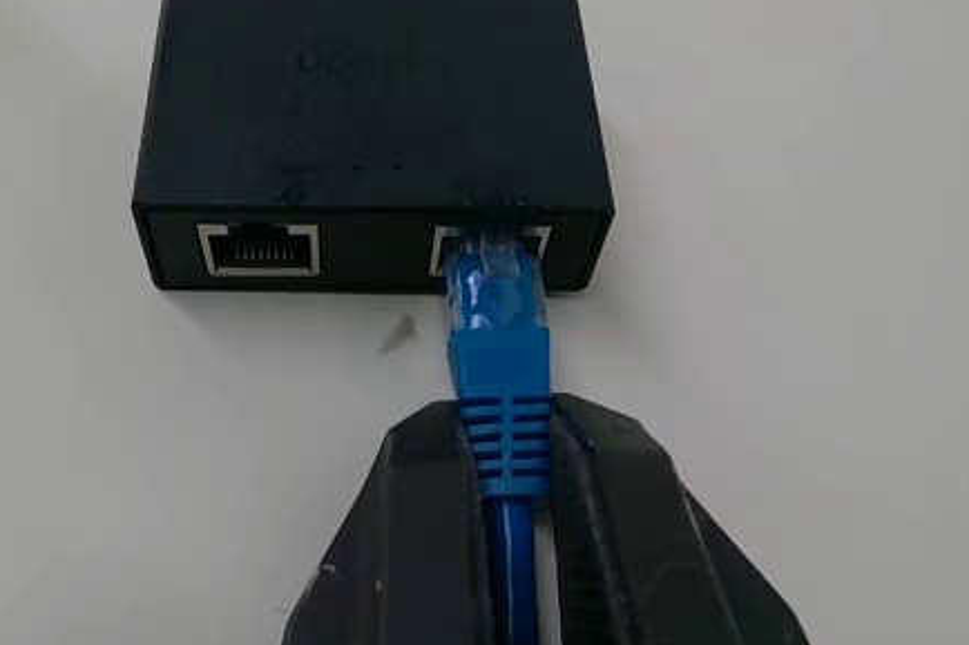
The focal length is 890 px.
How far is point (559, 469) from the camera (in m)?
0.084
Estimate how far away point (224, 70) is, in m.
0.105
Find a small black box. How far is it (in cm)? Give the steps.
Location: (373, 114)
Endpoints: (146, 116), (600, 121)
Apparent size = sqrt((600 - 146)^2 + (121 - 116)^2) = 454 px
Physical size ≈ 5.3 cm
Distance from the camera = focal length * physical size / apparent size = 890 * 5.3 / 454 = 10.4 cm
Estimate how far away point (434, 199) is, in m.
0.099
